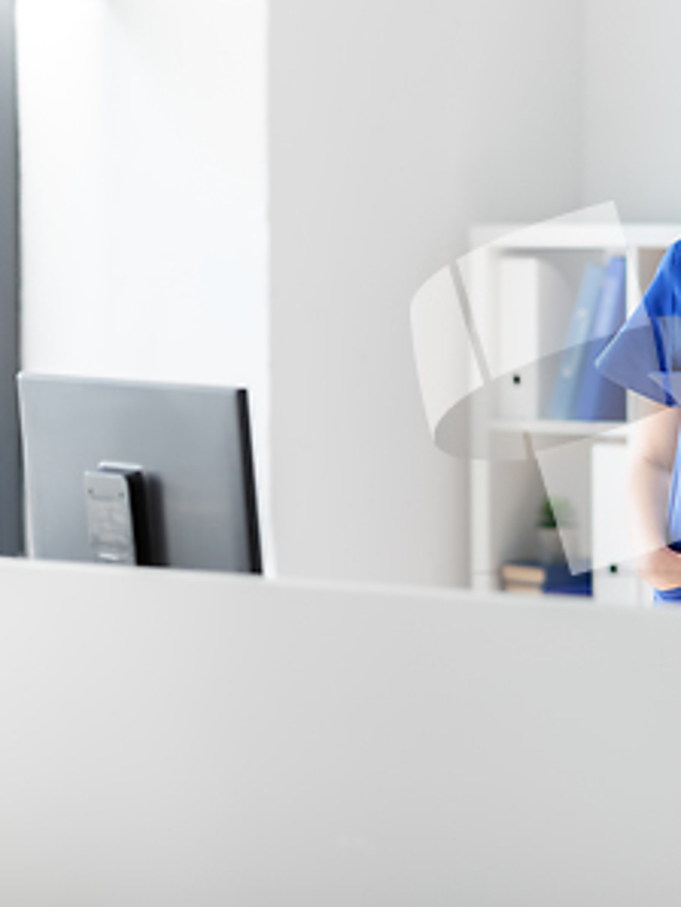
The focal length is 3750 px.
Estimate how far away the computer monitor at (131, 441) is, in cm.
438.2
